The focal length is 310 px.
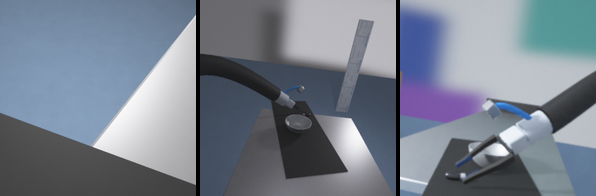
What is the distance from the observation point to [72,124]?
1120 millimetres

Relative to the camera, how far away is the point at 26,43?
53.95 inches

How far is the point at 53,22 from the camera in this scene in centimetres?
149.9

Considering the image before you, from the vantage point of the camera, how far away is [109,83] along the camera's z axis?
1.29 meters

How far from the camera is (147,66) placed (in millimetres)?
1396

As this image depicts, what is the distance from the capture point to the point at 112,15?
161.4 cm

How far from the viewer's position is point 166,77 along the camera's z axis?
0.25m

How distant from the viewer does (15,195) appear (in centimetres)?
16.4
